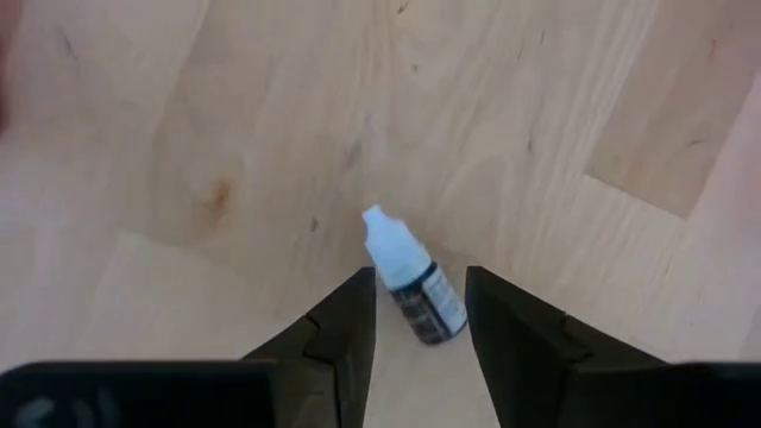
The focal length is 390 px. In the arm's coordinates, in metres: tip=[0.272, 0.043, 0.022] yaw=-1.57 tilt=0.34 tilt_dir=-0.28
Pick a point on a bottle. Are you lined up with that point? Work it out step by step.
Bottle: at (419, 285)
Spot straight below the gripper: (412, 273)
Error right in the picture ≈ 0.002 m
Error up in the picture ≈ -0.004 m
Picture right, in the arm's axes = (cos(yaw), sin(yaw)) = (cos(-1.57), sin(-1.57)) = (0.001, -1.000)
Picture up, in the arm's axes = (-sin(yaw), cos(yaw)) = (1.000, 0.001)
Move = error right × picture right + error up × picture up = 0.002 × (0.001, -1.000) + (-0.004) × (1.000, 0.001) = (-0.004, -0.002) m
Target = tip + move = (0.272, 0.043) + (-0.004, -0.002) = (0.268, 0.041) m
Distance to move = √((-0.004)² + (-0.002)²) = 0.004 m
Lined up (within 0.02 m)? 0.004 < 0.02, so yes
